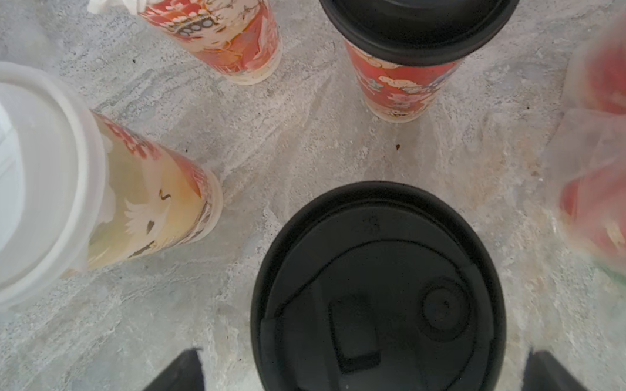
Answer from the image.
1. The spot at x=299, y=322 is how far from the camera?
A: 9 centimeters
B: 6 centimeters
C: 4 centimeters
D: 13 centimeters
D
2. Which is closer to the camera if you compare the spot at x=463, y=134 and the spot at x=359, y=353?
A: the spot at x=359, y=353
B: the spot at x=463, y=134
A
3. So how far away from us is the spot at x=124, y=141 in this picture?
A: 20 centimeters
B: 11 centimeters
A
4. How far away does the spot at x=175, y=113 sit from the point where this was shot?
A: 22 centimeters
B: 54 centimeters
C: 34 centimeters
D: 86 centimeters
C
